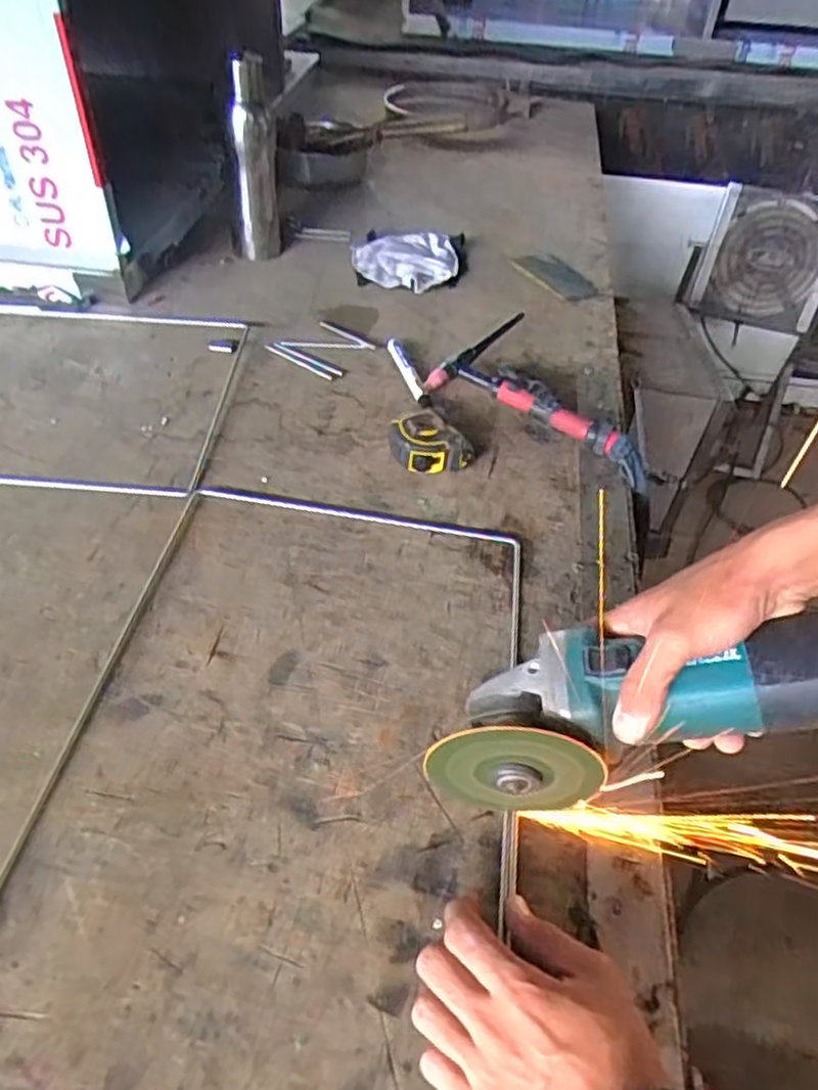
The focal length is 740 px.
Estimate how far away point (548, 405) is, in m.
0.774
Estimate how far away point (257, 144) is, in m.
0.916
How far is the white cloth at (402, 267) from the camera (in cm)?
102.7
